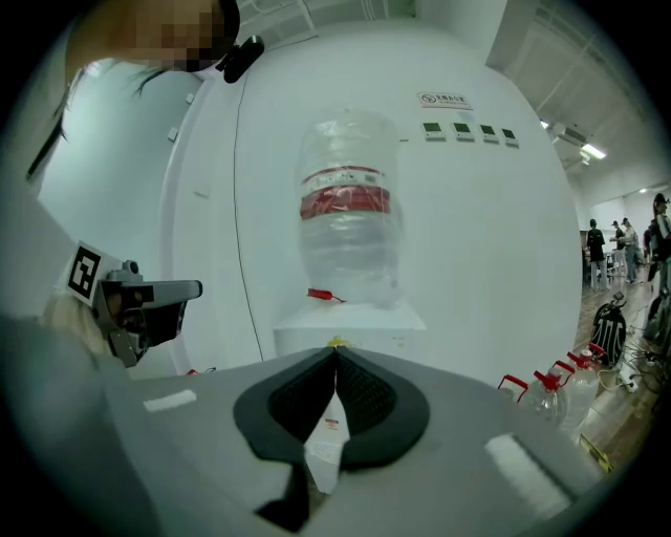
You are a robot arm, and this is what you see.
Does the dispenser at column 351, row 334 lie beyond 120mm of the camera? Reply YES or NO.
YES
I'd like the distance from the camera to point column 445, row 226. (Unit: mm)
481
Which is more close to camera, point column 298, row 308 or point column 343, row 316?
point column 343, row 316
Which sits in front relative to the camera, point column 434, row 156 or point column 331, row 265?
point column 331, row 265
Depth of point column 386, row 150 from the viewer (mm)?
323
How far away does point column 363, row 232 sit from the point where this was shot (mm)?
308
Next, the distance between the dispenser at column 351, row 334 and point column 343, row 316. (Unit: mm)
56
